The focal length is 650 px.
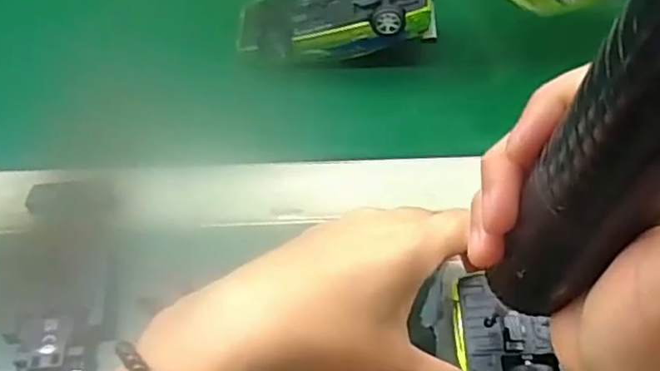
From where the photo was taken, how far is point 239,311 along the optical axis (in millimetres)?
232

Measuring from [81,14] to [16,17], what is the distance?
5.7 centimetres

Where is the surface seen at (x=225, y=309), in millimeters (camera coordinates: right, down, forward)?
(-37, 44, 235)

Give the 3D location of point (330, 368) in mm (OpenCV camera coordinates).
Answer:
(0, 66, 233)

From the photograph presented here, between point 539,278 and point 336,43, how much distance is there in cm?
25.2

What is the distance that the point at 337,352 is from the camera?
0.768 ft

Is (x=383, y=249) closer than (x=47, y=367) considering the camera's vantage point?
Yes

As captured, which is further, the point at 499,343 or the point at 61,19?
the point at 61,19

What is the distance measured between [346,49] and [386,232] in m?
0.199

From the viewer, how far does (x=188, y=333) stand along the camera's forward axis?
0.746ft

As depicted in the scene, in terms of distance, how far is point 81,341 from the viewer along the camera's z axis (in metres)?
0.322

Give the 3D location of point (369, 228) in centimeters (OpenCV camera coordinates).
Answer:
(1.6, 1.8, 26.4)

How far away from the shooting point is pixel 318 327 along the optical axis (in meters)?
0.232

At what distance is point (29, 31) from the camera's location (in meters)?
0.591

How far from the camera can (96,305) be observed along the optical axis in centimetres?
33.1

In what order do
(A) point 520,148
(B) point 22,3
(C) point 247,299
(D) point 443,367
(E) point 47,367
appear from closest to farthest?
(A) point 520,148 → (C) point 247,299 → (D) point 443,367 → (E) point 47,367 → (B) point 22,3

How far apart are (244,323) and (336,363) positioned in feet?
0.120

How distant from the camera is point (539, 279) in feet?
0.693

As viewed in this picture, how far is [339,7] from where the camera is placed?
423 mm

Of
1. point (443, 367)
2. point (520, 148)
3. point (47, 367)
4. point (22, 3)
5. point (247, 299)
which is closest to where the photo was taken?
point (520, 148)

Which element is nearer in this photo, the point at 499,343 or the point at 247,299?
the point at 247,299

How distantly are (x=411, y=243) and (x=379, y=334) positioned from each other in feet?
0.124

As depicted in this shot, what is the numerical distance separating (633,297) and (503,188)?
0.051 m
